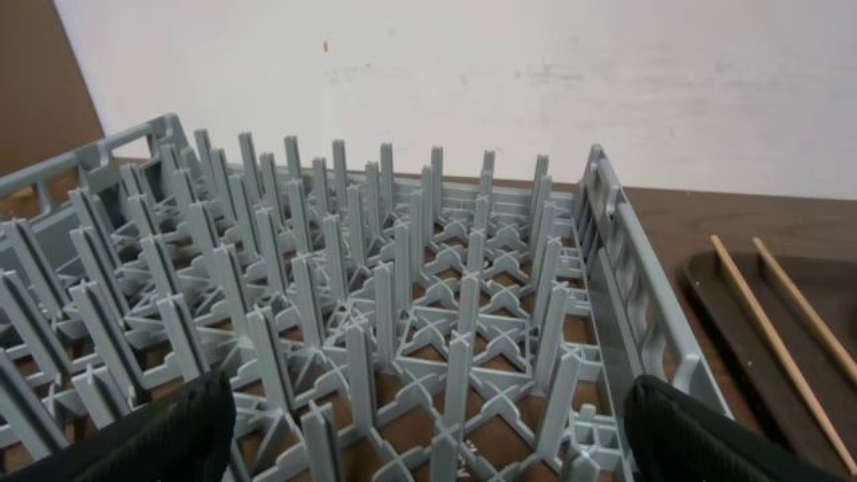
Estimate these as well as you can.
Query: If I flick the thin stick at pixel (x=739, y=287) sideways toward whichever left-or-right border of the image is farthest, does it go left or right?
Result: Left.
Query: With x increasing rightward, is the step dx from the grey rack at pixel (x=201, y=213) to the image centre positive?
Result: Yes.
